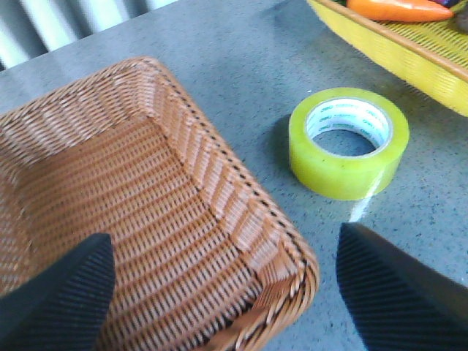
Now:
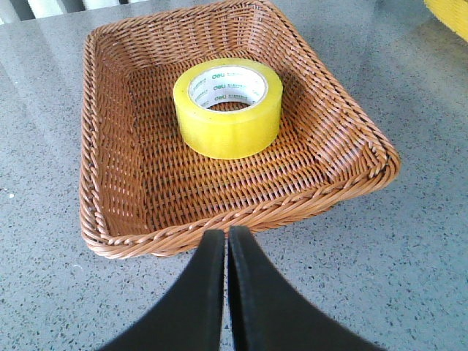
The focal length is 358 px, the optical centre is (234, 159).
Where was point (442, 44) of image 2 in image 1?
[342, 62]
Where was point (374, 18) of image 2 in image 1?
[271, 40]
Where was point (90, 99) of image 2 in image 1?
out of view
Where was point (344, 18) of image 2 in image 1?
[241, 46]
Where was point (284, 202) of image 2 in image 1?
out of view
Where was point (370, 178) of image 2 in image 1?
[292, 299]
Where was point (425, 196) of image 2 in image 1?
hidden
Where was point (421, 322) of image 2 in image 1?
out of view
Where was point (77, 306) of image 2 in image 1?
out of view
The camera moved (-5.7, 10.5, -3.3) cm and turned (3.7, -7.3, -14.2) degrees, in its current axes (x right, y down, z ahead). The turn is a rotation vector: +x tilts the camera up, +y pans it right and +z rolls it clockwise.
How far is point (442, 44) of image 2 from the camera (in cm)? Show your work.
Match in image 1: (342, 62)
Lens distortion: small
Corrected for the turn = (342, 62) rotated by (-3.7, 7.3, 14.2) degrees = (411, 118)
Shift in y = 118 - 44 = 74 px
Pixels from centre = 118 - 159 = -41 px
Depth = (focal length * move down - pixels from centre * move ahead) / shift = (358 * 10.5 - (-41) * (-3.3)) / 74 = (3759 - 135.3) / 74 = 3623.7 / 74 = 49.0 cm
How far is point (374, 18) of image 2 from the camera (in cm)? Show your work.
Match in image 1: (271, 40)
Lens distortion: small
Corrected for the turn = (271, 40) rotated by (-3.7, 7.3, 14.2) degrees = (342, 81)
Shift in y = 81 - 18 = 63 px
Pixels from centre = 81 - 159 = -78 px
Depth = (focal length * move down - pixels from centre * move ahead) / shift = (358 * 10.5 - (-78) * (-3.3)) / 63 = (3759 - 257.4) / 63 = 3501.6 / 63 = 55.6 cm
